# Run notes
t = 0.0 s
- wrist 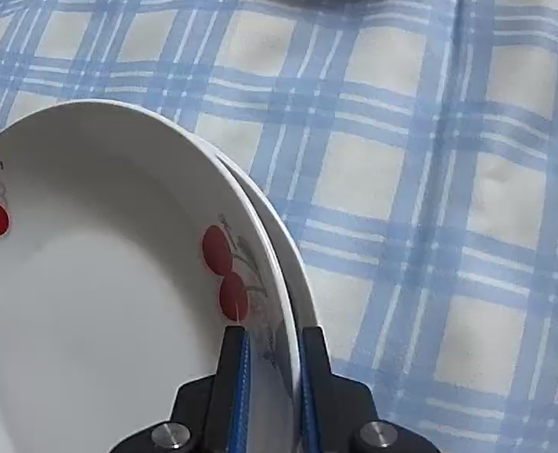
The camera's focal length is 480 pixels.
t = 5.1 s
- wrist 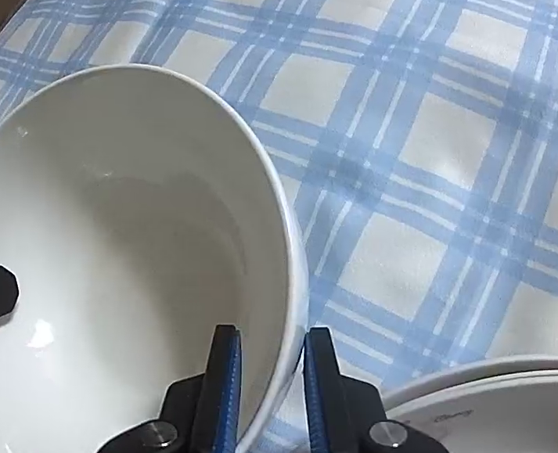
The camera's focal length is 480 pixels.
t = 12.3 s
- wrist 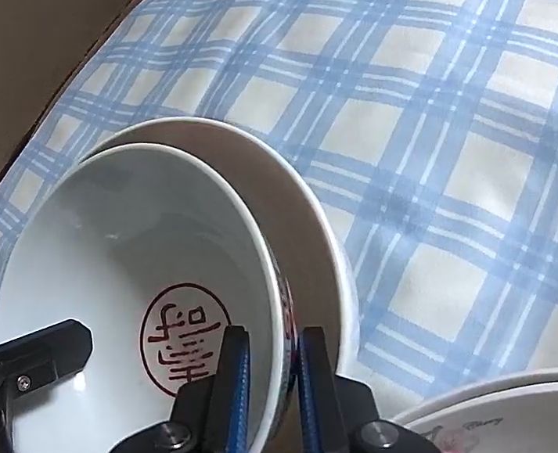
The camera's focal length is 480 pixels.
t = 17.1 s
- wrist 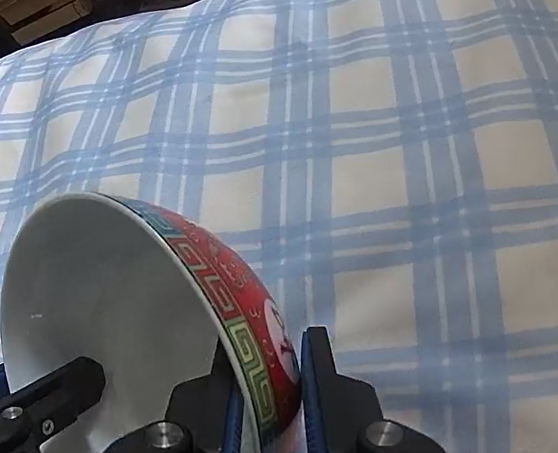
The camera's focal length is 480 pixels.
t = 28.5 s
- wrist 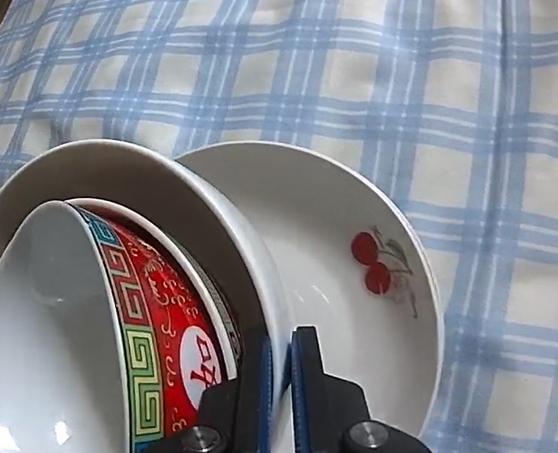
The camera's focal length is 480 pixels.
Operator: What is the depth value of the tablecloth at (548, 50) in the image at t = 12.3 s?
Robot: About 18.5 cm.
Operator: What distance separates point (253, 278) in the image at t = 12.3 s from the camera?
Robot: About 14.7 cm.
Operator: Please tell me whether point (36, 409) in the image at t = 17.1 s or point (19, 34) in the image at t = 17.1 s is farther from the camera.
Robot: Point (19, 34) in the image at t = 17.1 s.
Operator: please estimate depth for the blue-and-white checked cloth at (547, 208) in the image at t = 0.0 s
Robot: About 15.2 cm.
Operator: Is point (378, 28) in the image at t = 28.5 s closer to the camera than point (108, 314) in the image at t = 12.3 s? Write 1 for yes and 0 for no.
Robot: 0
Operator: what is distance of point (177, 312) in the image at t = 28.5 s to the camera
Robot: About 12.3 cm.
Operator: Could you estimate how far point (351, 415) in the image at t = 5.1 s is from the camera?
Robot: About 8.4 cm.
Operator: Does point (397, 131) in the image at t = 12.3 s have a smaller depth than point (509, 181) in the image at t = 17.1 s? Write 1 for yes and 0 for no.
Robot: 0
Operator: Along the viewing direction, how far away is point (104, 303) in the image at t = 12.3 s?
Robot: About 16.8 cm.
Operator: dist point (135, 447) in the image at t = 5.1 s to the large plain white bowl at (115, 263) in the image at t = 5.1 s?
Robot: About 11.2 cm.
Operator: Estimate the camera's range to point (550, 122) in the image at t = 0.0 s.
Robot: About 15.8 cm.
